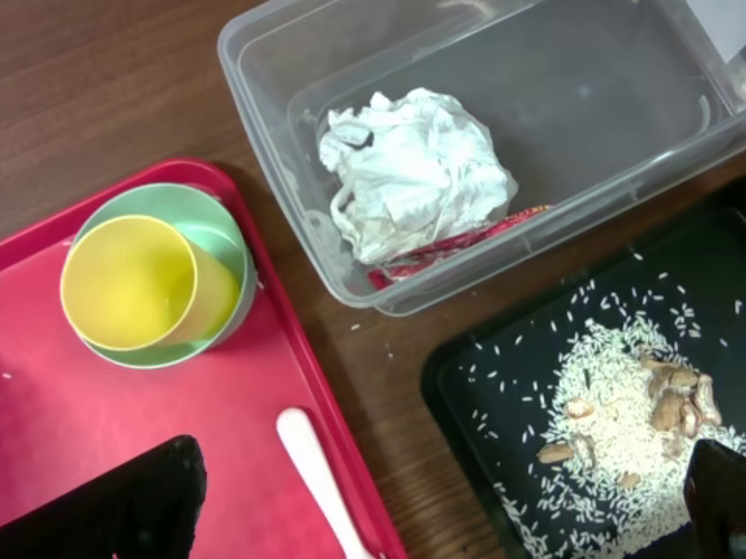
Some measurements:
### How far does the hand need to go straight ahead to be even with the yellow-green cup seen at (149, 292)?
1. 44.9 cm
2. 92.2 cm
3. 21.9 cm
3.

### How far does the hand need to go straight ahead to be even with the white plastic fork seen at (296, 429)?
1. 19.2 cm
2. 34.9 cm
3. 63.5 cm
1.

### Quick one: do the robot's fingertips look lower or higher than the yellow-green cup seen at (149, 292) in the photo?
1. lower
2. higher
1.

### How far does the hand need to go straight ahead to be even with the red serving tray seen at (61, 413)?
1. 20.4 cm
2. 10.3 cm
1.

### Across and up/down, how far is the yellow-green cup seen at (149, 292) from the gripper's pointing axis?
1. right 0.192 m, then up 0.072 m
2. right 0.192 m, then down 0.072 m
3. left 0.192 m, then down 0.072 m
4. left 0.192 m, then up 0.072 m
3.

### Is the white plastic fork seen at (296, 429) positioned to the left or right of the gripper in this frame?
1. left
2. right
1.

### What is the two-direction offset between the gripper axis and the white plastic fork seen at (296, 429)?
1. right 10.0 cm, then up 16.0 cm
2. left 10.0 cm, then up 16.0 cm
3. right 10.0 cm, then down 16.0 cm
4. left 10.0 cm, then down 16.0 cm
4.

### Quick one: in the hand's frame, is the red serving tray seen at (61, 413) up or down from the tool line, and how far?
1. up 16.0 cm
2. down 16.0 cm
2.

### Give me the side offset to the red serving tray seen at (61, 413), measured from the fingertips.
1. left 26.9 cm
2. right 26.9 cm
1.

